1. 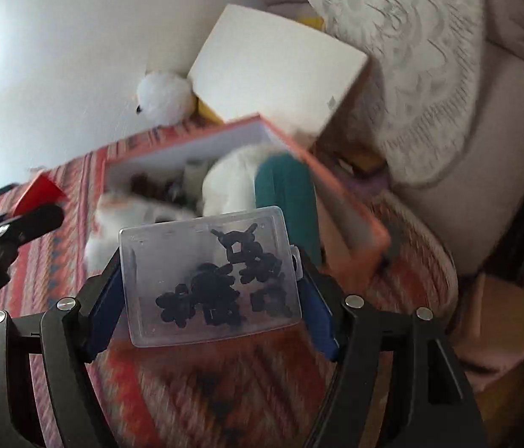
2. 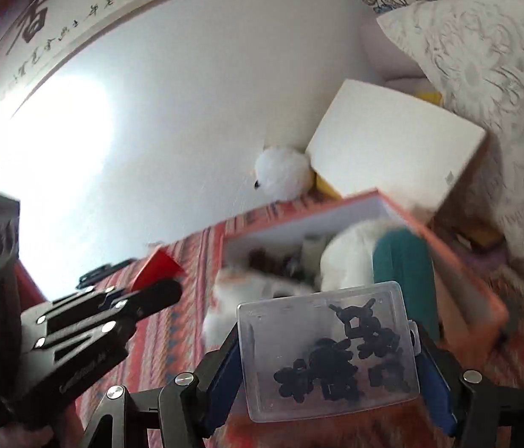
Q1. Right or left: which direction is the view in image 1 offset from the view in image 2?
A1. Right

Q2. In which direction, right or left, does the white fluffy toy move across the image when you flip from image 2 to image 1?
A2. Left

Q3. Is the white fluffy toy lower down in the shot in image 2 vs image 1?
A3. Yes

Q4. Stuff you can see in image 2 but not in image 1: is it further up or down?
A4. Up

